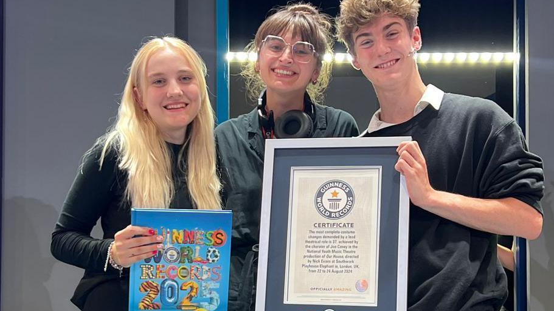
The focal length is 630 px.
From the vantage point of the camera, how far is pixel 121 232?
1.74 metres

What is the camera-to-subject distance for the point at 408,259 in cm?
168

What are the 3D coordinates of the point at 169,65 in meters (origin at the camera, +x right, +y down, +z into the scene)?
(-0.34, -0.29, 1.99)

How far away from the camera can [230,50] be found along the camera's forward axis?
3.38 m

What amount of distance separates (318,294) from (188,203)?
50 cm

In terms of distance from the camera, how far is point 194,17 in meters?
3.37

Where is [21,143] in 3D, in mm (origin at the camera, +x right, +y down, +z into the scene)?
(-1346, -62, 3308)

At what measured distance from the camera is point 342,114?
2272mm

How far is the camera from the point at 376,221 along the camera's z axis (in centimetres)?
172

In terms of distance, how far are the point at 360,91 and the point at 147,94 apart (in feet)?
5.25

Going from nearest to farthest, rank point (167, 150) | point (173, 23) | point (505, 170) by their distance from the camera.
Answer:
point (505, 170) < point (167, 150) < point (173, 23)

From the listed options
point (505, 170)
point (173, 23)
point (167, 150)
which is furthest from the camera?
point (173, 23)

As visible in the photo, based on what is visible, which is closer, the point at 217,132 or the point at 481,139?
the point at 481,139

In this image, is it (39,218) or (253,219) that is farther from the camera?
(39,218)

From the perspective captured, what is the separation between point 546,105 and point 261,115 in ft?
5.53

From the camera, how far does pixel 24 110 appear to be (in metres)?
3.30

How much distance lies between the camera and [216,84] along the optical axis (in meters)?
3.31

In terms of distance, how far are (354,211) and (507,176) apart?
1.39 feet

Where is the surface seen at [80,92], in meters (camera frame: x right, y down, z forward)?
(-1.03, -0.33, 3.29)

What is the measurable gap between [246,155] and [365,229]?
0.56 meters

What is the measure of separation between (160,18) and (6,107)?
36.9 inches

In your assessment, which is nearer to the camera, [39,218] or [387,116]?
[387,116]

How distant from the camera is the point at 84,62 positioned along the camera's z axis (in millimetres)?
3294
